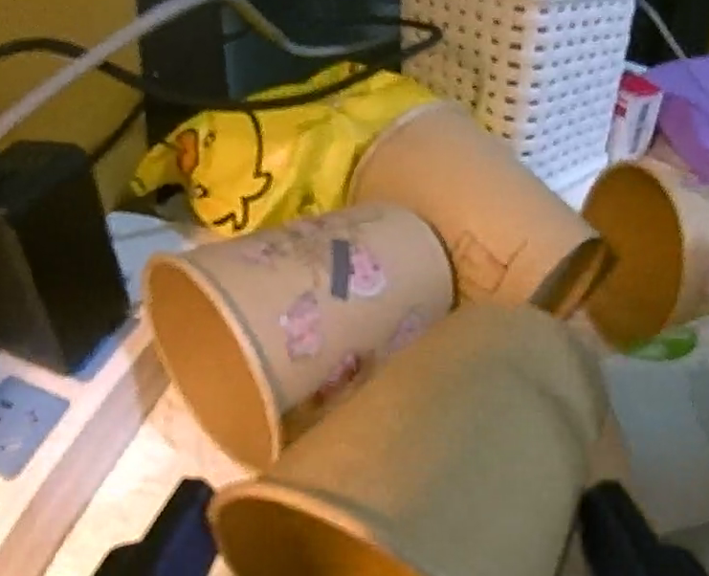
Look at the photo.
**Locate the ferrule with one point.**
No ferrule visible

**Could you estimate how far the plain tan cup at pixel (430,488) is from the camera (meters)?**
0.087

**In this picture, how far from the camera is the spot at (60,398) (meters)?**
0.168

